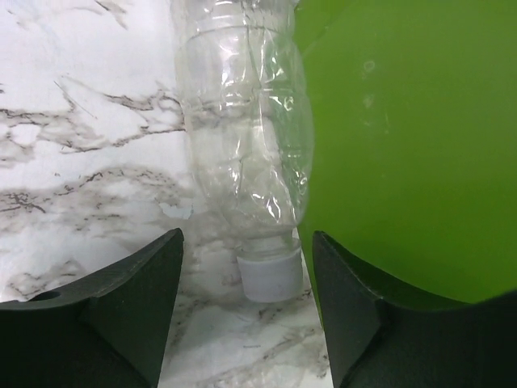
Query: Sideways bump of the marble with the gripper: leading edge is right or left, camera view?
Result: left
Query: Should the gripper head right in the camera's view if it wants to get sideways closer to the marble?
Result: no
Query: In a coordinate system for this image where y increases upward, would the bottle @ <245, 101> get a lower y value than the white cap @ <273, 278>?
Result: no
